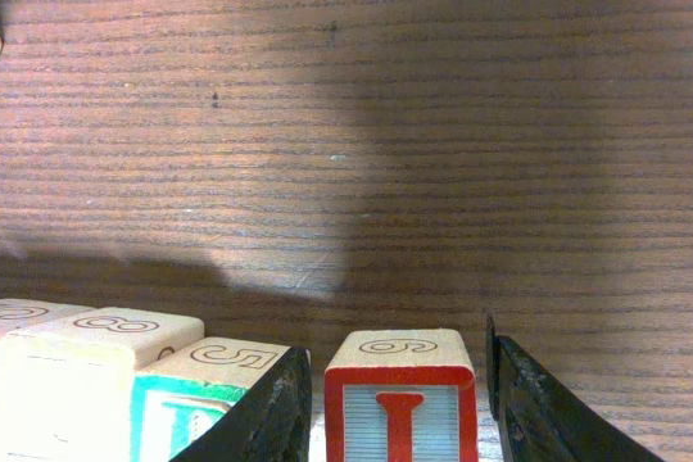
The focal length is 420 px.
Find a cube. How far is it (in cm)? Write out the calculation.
Pixel: (401, 390)
Opposite edges: (325, 395), (475, 395)
Apparent span = 475 - 325 = 150 px
Real span ≈ 2.9 cm
Depth = focal length · real span / apparent span = 420 · 2.9 / 150 = 8.1 cm
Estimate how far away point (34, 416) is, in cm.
8.7
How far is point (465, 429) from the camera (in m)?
0.080
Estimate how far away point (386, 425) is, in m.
0.081
